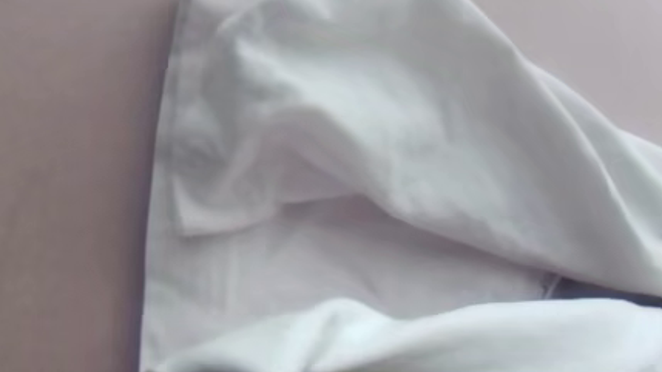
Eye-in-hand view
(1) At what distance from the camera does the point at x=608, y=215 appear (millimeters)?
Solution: around 222 mm
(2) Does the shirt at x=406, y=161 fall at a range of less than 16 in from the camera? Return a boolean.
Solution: true
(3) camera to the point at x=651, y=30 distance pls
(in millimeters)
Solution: around 315 mm
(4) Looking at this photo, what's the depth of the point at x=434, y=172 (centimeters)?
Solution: around 18.8 cm
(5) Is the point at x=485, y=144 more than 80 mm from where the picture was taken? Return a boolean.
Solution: true
